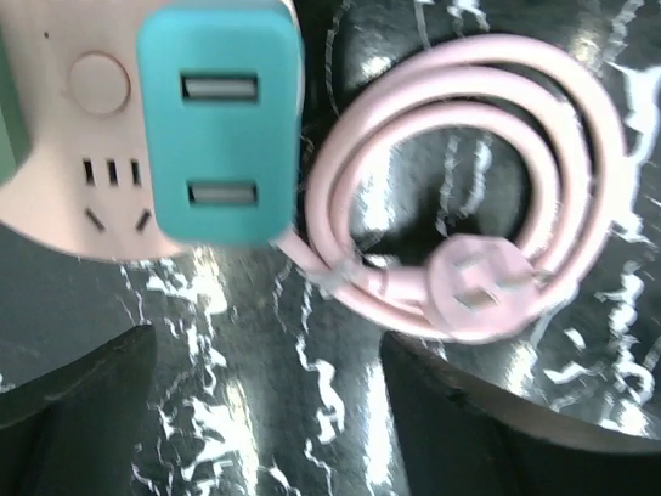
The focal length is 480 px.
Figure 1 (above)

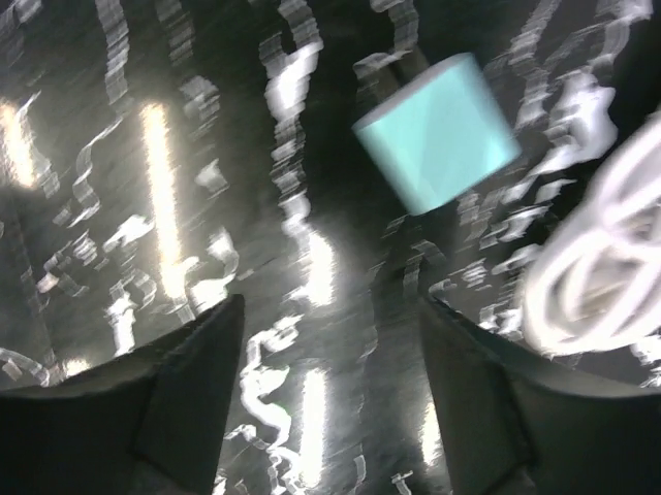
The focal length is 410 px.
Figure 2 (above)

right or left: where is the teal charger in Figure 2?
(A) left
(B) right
B
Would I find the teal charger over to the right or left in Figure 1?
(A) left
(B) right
A
